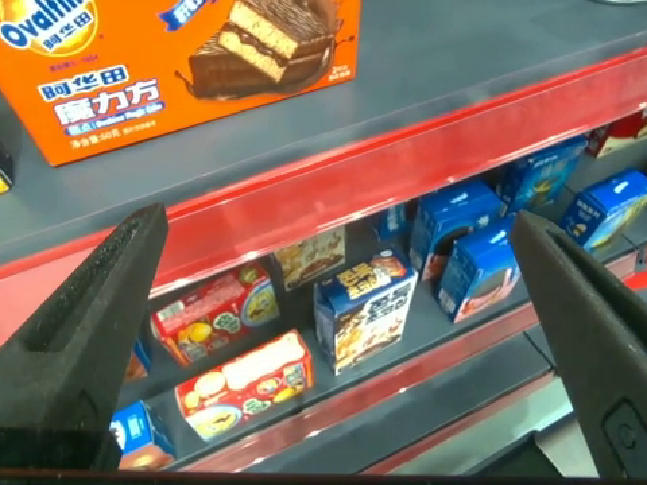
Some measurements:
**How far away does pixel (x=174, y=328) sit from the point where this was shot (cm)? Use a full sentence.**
Pixel (x=174, y=328) is at a depth of 48.3 cm.

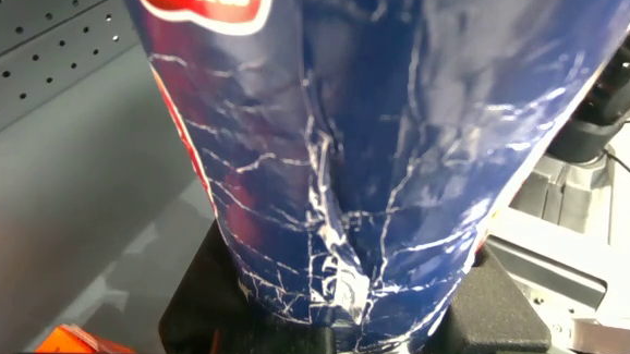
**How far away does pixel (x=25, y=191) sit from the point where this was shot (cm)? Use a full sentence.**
Pixel (x=25, y=191) is at a depth of 25.0 cm.

